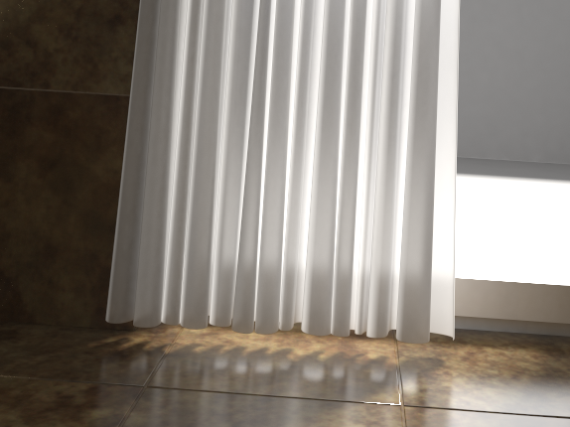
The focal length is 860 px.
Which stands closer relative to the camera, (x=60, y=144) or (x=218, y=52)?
(x=218, y=52)

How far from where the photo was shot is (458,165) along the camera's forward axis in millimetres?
3629

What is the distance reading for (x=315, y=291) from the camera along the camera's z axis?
4.39ft

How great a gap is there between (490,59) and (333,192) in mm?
2702

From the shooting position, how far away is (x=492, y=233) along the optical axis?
236cm

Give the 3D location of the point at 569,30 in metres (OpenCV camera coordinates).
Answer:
(1.28, -0.79, 3.74)

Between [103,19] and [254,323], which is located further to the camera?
[254,323]

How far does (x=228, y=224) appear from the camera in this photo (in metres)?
1.34

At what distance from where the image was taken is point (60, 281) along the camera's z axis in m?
1.43

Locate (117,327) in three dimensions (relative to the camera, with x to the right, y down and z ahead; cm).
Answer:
(-25, 16, 143)

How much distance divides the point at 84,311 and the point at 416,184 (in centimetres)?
55

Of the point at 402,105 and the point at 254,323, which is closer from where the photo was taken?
the point at 402,105

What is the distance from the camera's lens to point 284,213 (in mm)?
1373

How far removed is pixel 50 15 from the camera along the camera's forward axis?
1.35 m

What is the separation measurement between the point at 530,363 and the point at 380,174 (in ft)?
1.17

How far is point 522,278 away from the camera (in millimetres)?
1493

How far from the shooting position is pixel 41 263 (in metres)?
1.43

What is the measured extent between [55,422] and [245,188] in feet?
1.29

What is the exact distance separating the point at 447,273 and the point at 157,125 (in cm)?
49

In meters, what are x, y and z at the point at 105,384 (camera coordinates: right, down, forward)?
(-0.23, 0.21, 1.23)

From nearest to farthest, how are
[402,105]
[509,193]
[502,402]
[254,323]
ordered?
[502,402] < [402,105] < [254,323] < [509,193]

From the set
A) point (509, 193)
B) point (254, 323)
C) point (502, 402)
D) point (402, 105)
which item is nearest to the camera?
point (502, 402)

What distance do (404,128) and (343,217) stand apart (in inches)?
6.4
